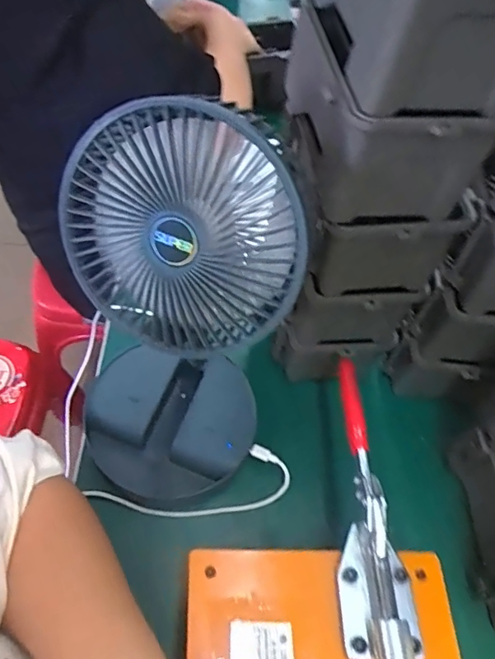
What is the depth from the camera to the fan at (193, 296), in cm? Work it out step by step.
Edge pixels: (165, 95), (212, 491)
Physical size across the view ≈ 29.6 cm
Size in pixels = √((212 − 165)² + (491 − 95)²) = 399 px
Focal length ≈ 500 px
Depth = focal length × physical size / size in pixels = 500 × 29.6 / 399 = 37.1 cm
